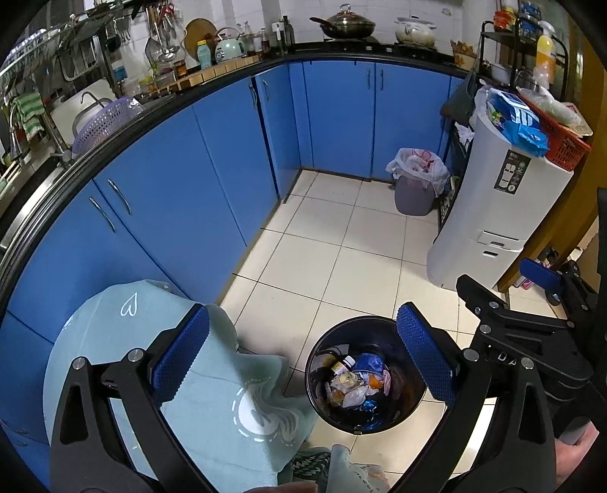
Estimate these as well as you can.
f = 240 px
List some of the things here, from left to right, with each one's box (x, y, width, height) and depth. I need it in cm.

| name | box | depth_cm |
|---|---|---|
| black trash bin | [305, 316, 121, 119] | 48.5 |
| blue plastic package | [352, 353, 32, 22] | 50.9 |
| blue plastic package | [362, 399, 16, 14] | 47.8 |
| gray trash can | [395, 176, 41, 40] | 109.6 |

